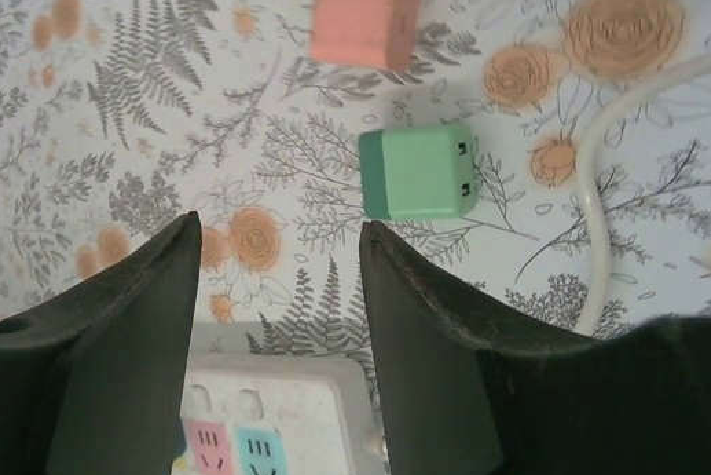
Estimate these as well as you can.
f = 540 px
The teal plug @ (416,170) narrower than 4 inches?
yes
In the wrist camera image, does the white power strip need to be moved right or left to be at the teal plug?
right
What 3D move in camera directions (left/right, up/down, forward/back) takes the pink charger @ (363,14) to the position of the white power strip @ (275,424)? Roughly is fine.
left: 2 inches; down: 8 inches; forward: 2 inches
